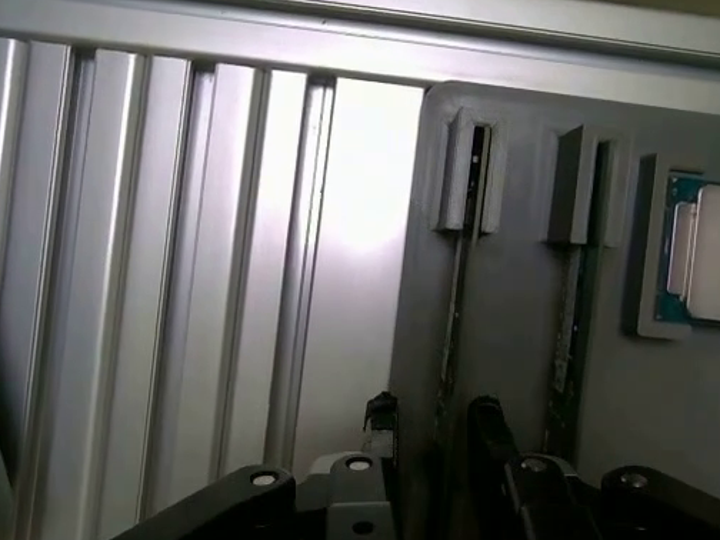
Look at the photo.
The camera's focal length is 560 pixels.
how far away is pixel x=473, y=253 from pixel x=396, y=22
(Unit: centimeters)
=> 8.3 centimeters.
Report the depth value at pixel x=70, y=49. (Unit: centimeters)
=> 18.7 centimeters.
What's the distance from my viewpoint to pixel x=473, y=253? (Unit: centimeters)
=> 17.8 centimeters.
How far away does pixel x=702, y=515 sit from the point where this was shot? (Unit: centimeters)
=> 8.7 centimeters.
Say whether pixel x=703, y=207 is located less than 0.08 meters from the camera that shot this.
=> No.
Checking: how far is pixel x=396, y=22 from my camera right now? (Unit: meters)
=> 0.188 meters.
